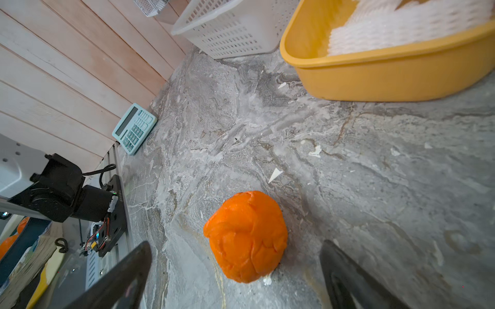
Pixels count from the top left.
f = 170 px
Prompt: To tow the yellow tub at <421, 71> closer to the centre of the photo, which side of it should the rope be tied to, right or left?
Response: left

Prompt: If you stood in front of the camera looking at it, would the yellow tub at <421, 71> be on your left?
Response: yes

